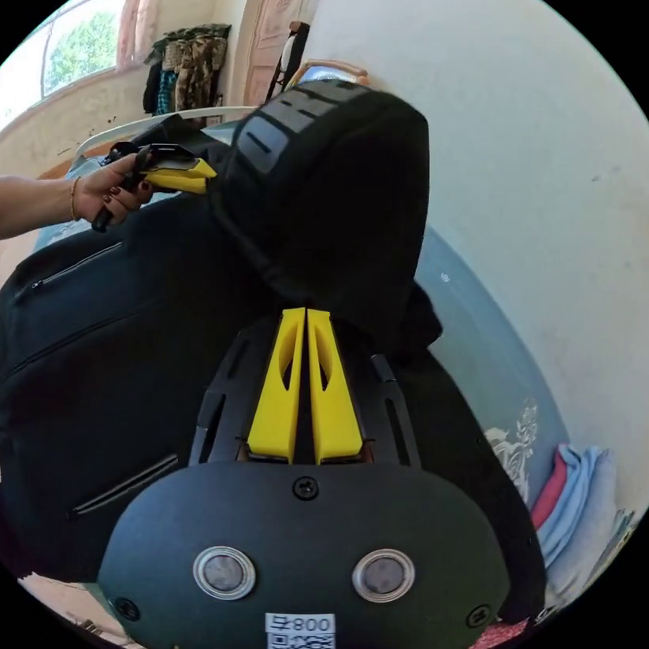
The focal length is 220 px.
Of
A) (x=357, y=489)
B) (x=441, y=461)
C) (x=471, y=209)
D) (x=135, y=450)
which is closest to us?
(x=357, y=489)

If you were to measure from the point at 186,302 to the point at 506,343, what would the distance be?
582mm

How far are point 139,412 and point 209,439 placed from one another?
0.604 ft

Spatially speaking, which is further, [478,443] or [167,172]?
[478,443]

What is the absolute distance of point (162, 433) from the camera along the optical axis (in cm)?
16.0

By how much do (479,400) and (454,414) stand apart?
91 mm

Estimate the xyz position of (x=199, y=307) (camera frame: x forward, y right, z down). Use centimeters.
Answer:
(23.5, -14.7, -2.0)

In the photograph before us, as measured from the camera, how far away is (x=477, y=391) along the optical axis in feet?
1.003

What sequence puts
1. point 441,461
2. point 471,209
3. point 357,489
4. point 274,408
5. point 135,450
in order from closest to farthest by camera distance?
point 357,489
point 274,408
point 135,450
point 441,461
point 471,209

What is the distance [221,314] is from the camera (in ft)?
0.784

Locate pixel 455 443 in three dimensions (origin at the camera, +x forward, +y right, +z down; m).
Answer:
(0.233, 0.169, 0.150)

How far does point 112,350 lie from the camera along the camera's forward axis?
17.5cm

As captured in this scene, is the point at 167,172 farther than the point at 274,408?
Yes

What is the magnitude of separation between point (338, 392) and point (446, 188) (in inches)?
23.34

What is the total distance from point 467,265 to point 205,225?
564mm

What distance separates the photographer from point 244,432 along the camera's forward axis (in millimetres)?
61

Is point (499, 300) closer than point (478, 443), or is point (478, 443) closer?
point (478, 443)

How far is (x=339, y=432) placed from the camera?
0.212 feet

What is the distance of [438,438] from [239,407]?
257 millimetres

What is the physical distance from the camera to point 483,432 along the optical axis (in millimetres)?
260

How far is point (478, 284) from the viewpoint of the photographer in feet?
1.479

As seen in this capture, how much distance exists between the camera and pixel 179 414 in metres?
0.175

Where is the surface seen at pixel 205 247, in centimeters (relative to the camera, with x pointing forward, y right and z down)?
(27.2, -16.5, -10.8)
